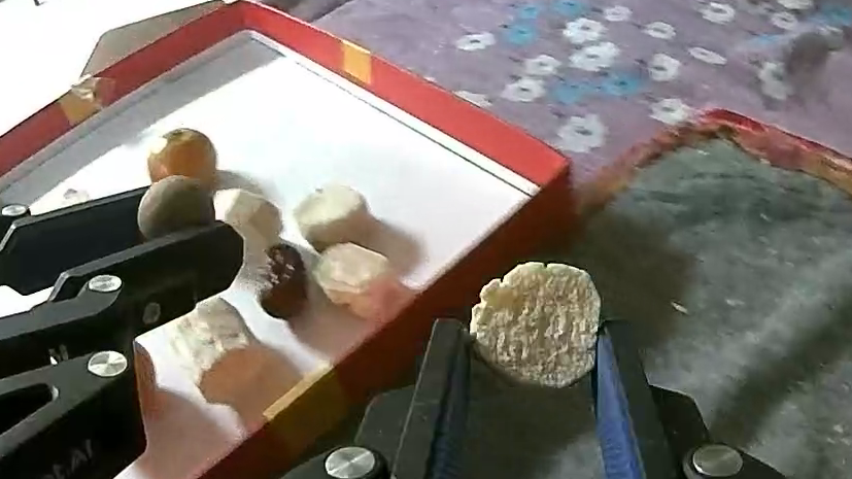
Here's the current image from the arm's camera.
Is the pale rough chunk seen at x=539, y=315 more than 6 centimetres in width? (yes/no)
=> no
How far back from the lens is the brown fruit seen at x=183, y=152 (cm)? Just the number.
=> 24.7
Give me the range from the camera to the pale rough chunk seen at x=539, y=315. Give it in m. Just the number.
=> 0.117
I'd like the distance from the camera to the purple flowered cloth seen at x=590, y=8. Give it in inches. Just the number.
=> 14.8
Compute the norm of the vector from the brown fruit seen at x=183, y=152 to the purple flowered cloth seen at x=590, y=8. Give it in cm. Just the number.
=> 24.6
